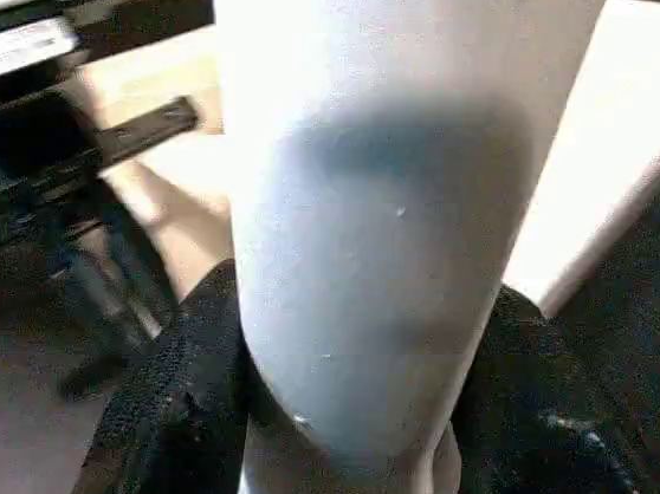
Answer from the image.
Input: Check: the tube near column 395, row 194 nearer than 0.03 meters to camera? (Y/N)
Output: N
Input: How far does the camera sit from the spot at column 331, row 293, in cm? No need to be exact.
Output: About 6 centimeters.
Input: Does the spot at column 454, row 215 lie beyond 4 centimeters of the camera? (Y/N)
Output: Y
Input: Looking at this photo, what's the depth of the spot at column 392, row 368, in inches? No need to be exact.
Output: It's roughly 3 inches from the lens.
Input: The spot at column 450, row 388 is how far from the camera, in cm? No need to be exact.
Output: Around 7 centimeters.
